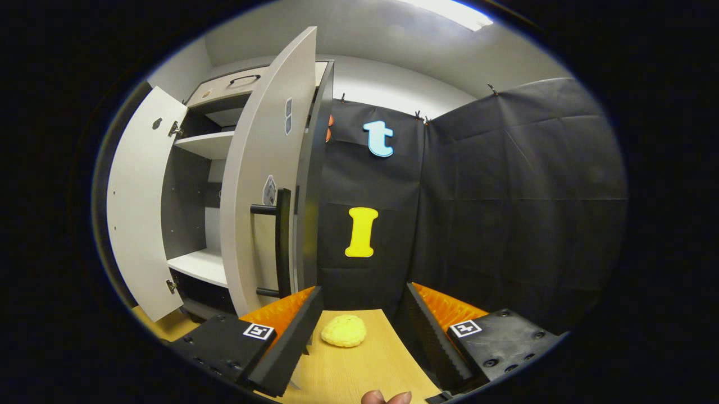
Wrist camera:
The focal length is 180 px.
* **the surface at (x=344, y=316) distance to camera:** 623 millimeters
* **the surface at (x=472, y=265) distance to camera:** 673 millimeters
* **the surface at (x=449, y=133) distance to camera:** 899 millimeters
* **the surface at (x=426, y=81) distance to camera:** 1578 millimeters
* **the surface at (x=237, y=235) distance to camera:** 119 millimeters
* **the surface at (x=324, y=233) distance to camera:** 966 millimeters
